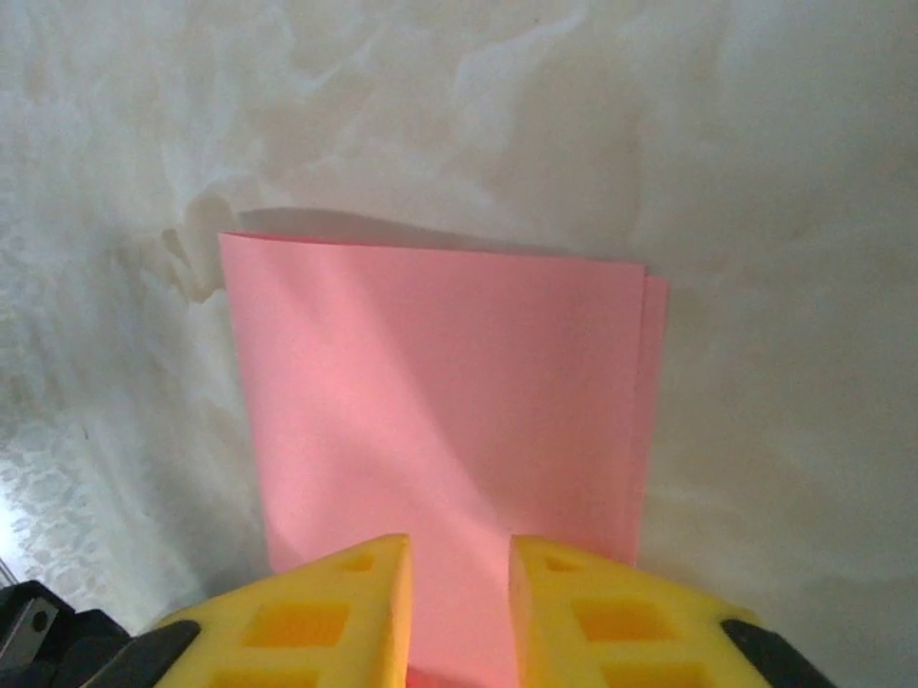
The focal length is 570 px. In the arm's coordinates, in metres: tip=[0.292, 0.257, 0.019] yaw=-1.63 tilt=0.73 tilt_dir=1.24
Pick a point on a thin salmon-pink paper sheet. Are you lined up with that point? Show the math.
Thin salmon-pink paper sheet: pixel (453, 400)
Spot straight below the gripper: (498, 536)
Error right in the image ~ -0.010 m
Error up in the image ~ 0.024 m
Image right, in the arm's axes = (cos(yaw), sin(yaw)) = (cos(-1.63), sin(-1.63)) = (-0.059, -0.998)
Image up, in the arm's axes = (-sin(yaw), cos(yaw)) = (0.998, -0.059)
Move = error right * image right + error up * image up = -0.010 * (-0.059, -0.998) + 0.024 * (0.998, -0.059) = (0.025, 0.009) m
New position = tip + move = (0.292, 0.257) + (0.025, 0.009) = (0.317, 0.266) m
Distance to move = sqrt(0.025**2 + 0.009**2) = 0.027 m
Lined up (within 0.02 m)? 0.027 >= 0.02, so no
